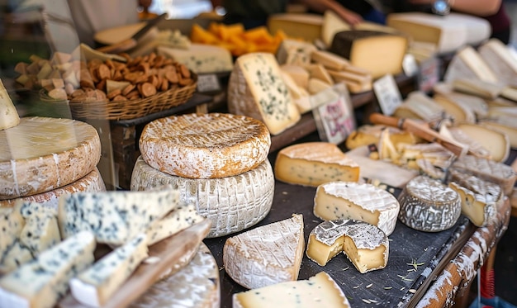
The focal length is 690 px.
longest dimension the pale yellow cheese at (315, 164)
Answer:
approx. 6.2 inches
Length of the blue cheese wedge at (115, 213)?
Answer:
approx. 5.8 inches
How long is the ash-coated cheese round at (216, 195) at its longest point?
Answer:
approx. 8.7 inches
When you look at this photo, can you tell me which of the two, the blue cheese wedge at (115, 213) or the pale yellow cheese at (315, 164), is positioned farther away from the camera that took it?
Answer:
the pale yellow cheese
